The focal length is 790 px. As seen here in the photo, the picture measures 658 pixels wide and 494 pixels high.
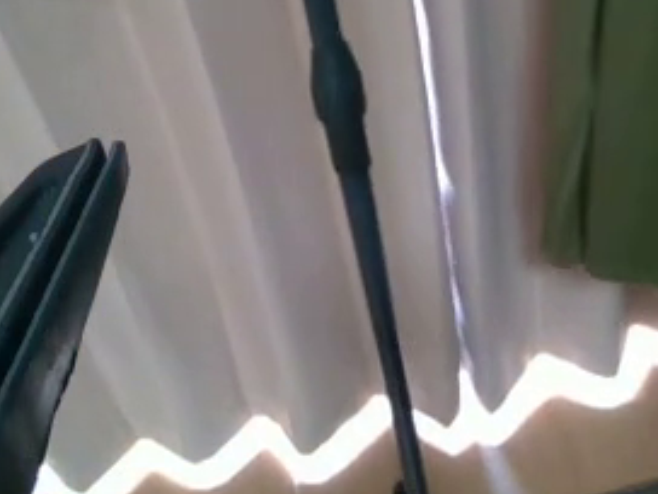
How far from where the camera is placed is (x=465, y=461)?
1.172 metres

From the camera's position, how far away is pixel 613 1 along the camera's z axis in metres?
0.536

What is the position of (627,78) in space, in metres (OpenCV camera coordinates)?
(0.221, -0.124, 0.566)

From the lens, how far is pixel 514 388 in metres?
1.094

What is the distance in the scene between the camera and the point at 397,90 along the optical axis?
0.725 m

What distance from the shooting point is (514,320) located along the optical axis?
101.1 centimetres

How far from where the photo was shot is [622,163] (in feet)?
2.018

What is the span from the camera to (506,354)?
105.7 cm

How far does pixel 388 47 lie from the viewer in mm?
694

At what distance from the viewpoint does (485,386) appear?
1065mm
